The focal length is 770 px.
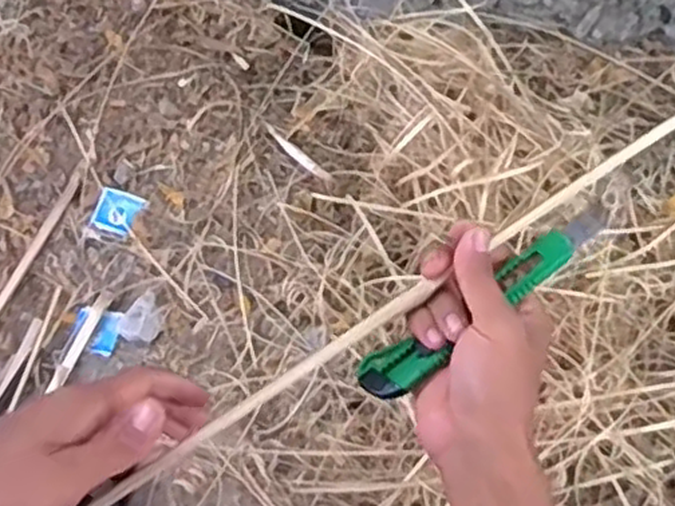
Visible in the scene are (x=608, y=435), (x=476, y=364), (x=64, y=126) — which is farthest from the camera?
(x=64, y=126)

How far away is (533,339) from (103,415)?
0.750 ft

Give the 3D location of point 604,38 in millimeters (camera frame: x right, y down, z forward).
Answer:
(378, -304, 1096)

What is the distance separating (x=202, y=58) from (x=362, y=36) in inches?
11.05

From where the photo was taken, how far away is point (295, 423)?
958 mm

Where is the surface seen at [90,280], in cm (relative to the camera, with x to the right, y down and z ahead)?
(-33.9, 3.8, 105.8)

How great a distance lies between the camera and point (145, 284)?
1.055 meters

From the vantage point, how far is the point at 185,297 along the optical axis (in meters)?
1.038

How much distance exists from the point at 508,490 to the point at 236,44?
0.923 m

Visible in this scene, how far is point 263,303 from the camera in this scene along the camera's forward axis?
101.0 cm

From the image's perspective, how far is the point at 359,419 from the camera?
0.939 m

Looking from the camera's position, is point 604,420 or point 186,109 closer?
point 604,420

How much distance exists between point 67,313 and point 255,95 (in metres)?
0.404

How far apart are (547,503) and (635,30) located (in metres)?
0.870

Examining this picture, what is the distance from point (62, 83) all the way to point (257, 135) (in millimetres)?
307

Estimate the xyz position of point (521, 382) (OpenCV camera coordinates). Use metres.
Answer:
(0.095, 0.067, 0.401)

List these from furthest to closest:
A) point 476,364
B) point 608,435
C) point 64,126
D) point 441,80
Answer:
1. point 64,126
2. point 441,80
3. point 608,435
4. point 476,364

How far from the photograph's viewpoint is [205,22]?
1.185 m

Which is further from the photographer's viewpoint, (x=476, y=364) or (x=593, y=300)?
(x=593, y=300)

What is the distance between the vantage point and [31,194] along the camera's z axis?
3.588 ft

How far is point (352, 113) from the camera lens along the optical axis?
1.028 m

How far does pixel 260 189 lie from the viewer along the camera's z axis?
1067 mm
